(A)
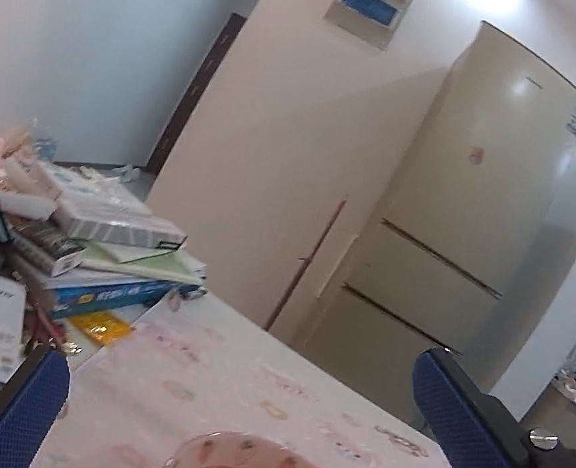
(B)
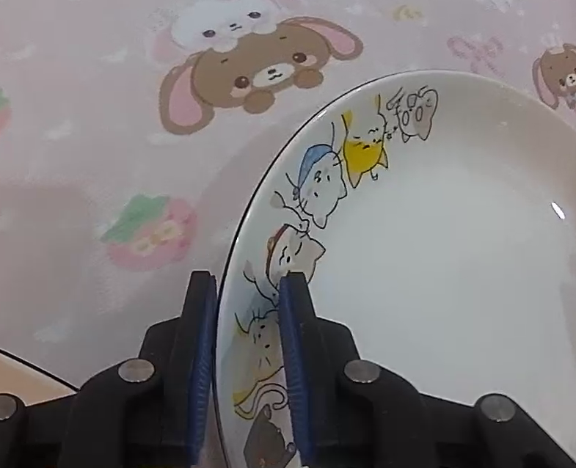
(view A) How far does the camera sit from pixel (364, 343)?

Maybe 1.35 m.

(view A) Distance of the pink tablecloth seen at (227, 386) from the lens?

Around 0.42 m.

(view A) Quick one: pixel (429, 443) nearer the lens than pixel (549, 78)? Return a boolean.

true

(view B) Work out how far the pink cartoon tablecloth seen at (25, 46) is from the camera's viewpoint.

It's 0.15 m away.

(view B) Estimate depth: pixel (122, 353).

The camera is 0.13 m from pixel (122, 353).

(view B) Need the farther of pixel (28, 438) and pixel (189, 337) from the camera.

Pixel (189, 337) is the more distant one.

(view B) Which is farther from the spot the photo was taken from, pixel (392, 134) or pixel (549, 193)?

Pixel (549, 193) is farther.

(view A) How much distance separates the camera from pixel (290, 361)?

About 0.56 m from the camera.

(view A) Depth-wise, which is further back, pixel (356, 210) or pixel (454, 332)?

It's pixel (356, 210).

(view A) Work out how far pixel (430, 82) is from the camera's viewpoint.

I'd say 1.71 m.

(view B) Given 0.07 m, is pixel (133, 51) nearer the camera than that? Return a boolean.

false

